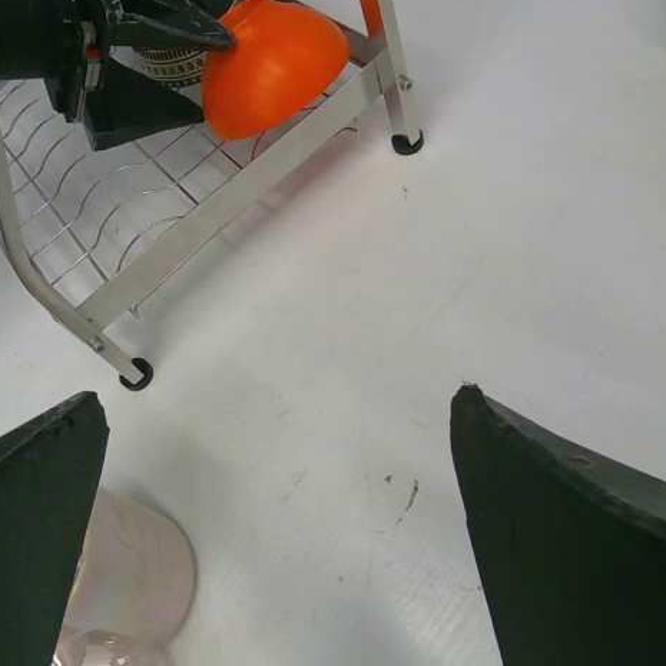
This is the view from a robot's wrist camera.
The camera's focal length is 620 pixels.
If an object sitting exactly at the photo's centre swapped places with the dish rack seen at (122,208), which way would that object move, right or left?
Answer:
Left.
For a person standing where the camera is and facing the same way, which hand, left or right, is farther from the dish rack seen at (122,208)?
Answer:
Right.
